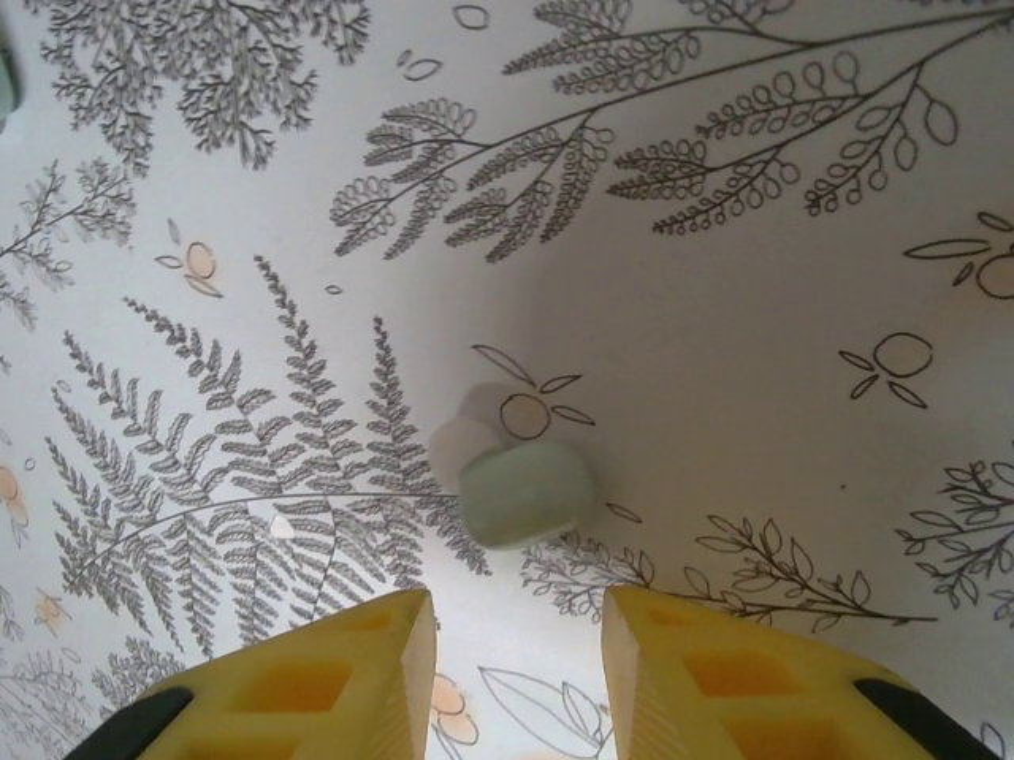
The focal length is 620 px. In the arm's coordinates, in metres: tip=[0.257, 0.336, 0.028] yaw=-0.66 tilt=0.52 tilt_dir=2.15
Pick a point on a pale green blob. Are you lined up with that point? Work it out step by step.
Pale green blob: pixel (526, 494)
Spot straight below the gripper: (556, 570)
Gap right in the picture ≈ -0.003 m
Gap up in the picture ≈ 0.015 m
Picture right, in the arm's axes = (cos(yaw), sin(yaw)) = (cos(-0.66), sin(-0.66)) = (0.790, -0.613)
Picture up, in the arm's axes = (-sin(yaw), cos(yaw)) = (0.613, 0.790)
Move = gap right × picture right + gap up × picture up = -0.003 × (0.790, -0.613) + 0.015 × (0.613, 0.790) = (0.007, 0.014) m
Goal = tip + move = (0.257, 0.336) + (0.007, 0.014) = (0.264, 0.350) m
Length of the move = √(0.007² + 0.014²) = 0.016 m
Lined up (within 0.02 m)? 0.016 < 0.02, so yes
